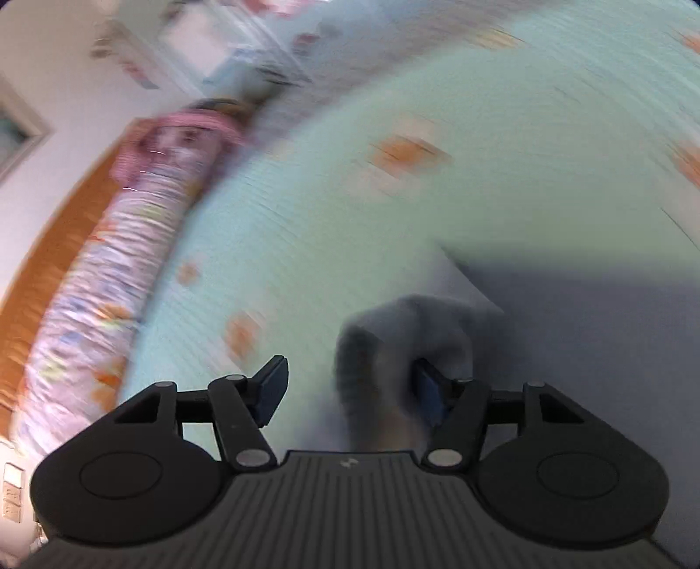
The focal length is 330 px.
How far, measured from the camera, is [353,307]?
313 millimetres

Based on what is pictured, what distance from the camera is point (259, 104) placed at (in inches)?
81.99

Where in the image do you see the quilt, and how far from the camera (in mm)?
[438,219], 306 mm

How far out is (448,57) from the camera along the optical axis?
0.52 metres

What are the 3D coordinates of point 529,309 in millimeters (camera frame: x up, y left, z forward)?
(-15, -123, 202)

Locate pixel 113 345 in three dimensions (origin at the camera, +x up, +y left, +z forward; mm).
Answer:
(-145, 594, 645)

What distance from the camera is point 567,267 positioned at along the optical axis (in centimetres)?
19.7

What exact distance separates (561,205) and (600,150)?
8.3 centimetres

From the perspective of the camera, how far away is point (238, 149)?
1189 millimetres

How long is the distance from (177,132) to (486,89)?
3.584ft

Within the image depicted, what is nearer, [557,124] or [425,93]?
[557,124]

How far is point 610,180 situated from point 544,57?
0.995 feet

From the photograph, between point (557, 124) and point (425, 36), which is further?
point (425, 36)

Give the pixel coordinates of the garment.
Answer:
[394,350]

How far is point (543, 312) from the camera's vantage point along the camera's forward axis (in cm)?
19.4

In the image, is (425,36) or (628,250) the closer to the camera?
(628,250)

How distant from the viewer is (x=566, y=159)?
0.24 metres

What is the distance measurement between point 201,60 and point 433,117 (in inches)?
89.32

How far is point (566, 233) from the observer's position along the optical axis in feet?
0.69
